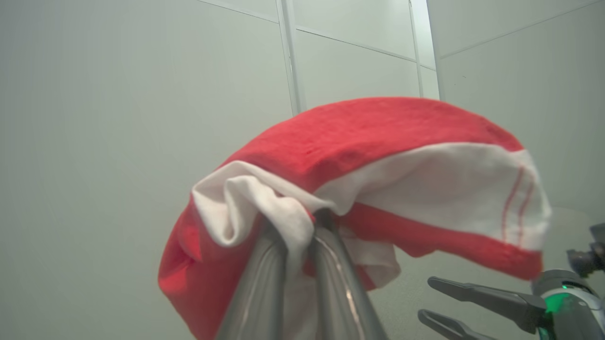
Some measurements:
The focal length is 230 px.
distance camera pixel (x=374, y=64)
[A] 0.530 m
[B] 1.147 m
[B]
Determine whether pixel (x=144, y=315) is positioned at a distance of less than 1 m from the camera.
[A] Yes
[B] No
[A]
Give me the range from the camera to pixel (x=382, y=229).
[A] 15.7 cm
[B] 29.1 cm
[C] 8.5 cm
[C]
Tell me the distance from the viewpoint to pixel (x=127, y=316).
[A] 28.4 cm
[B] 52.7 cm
[B]
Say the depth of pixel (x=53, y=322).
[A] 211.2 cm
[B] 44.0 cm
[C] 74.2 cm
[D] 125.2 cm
[B]
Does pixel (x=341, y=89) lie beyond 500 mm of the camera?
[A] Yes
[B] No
[A]
